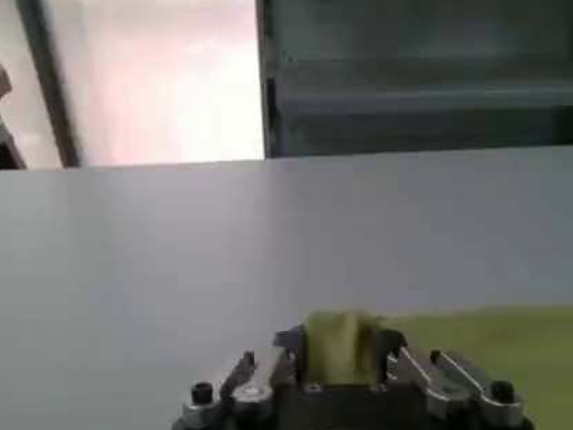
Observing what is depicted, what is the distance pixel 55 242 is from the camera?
325 mm

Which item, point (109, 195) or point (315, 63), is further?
point (315, 63)

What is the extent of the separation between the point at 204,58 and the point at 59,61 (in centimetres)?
46.2

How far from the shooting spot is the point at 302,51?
1.30m

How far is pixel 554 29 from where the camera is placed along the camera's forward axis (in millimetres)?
1303

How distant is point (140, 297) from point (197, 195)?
0.14m

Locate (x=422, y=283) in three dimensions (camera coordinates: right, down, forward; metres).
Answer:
(0.081, 0.041, 0.264)

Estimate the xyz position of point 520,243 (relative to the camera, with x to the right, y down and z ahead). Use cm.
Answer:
(15.9, 2.0, 29.9)

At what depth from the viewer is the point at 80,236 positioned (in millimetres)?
332

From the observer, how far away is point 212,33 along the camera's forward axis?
4.788ft

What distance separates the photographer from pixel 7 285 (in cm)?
28.1

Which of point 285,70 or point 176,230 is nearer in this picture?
point 176,230

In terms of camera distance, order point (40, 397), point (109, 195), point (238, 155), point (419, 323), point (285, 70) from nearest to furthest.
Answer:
point (40, 397)
point (419, 323)
point (109, 195)
point (285, 70)
point (238, 155)

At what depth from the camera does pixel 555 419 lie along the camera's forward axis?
0.17 meters

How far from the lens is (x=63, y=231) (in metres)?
0.34

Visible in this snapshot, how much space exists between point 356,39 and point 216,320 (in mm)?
1206

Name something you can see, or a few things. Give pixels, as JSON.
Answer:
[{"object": "green cloth", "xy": [337, 342]}]

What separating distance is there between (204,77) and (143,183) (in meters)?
1.19
